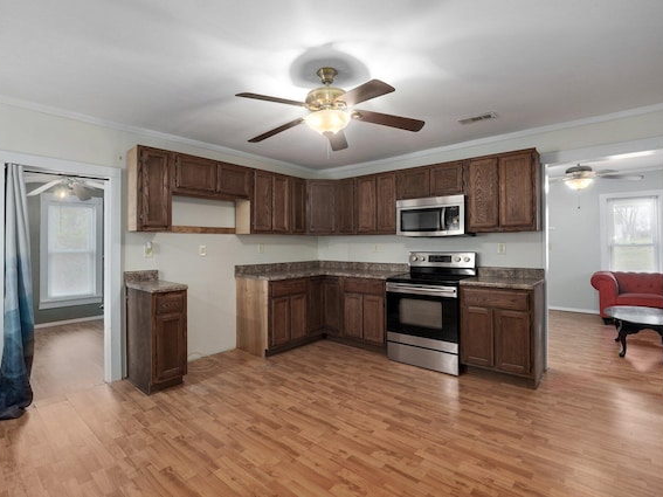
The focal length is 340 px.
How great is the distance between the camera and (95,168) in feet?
10.5

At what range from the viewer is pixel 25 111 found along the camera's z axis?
9.32 ft

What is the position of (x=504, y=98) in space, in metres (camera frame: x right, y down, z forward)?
(1.46, -1.26, 2.95)

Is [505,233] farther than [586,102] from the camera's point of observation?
Yes

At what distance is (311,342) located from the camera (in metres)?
4.68

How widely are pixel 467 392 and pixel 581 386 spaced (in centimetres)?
114

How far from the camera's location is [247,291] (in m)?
4.31

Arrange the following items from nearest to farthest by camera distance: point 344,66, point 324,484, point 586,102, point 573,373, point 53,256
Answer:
point 324,484
point 344,66
point 586,102
point 573,373
point 53,256

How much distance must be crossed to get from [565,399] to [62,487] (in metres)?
3.75

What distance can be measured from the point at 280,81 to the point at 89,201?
17.1 ft

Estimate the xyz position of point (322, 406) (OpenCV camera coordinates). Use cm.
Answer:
(-8, 133, 289)

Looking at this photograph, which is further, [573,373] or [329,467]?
[573,373]

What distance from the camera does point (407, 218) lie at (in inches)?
170

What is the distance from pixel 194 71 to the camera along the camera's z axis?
7.84 feet

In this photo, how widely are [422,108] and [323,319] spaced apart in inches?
116

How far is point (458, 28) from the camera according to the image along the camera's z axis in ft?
6.49

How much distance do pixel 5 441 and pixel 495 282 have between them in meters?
4.19

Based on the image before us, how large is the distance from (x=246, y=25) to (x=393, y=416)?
2.87m

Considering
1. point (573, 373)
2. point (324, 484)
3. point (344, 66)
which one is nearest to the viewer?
point (324, 484)

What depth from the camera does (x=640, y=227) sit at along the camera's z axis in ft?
20.4

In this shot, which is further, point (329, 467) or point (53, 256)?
point (53, 256)

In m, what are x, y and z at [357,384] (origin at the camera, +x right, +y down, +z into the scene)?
(0.25, 1.32, 3.36)

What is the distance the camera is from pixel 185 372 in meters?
3.27
